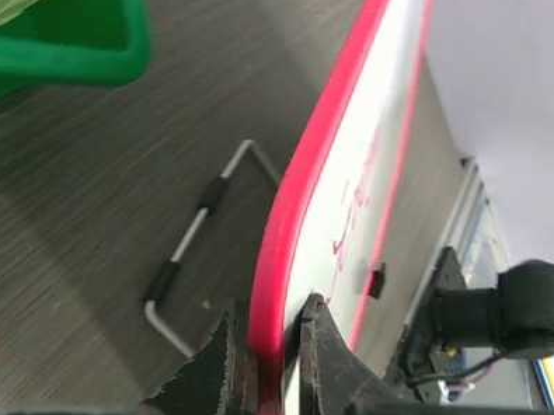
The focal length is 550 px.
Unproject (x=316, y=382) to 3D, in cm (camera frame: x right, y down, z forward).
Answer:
(0.6, 2.8, 8.7)

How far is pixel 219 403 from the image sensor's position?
0.255ft

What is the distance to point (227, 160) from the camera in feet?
1.181

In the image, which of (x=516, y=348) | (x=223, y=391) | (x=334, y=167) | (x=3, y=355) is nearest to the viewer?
(x=223, y=391)

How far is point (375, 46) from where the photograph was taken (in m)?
0.165

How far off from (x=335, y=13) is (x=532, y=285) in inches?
12.30

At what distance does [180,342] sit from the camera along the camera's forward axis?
0.298 metres

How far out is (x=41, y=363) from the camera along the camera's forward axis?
235 millimetres

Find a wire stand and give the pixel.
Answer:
[166,279]

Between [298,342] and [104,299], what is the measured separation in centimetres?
18.4

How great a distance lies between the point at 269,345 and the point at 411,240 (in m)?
0.494

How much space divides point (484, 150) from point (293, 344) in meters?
0.744

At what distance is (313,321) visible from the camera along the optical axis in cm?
12.0

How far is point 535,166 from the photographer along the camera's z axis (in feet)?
2.506

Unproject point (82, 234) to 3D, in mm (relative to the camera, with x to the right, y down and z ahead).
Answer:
(-93, 13, 264)

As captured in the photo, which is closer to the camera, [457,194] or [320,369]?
[320,369]

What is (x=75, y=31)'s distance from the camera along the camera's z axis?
0.243 metres

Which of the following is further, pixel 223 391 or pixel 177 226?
pixel 177 226
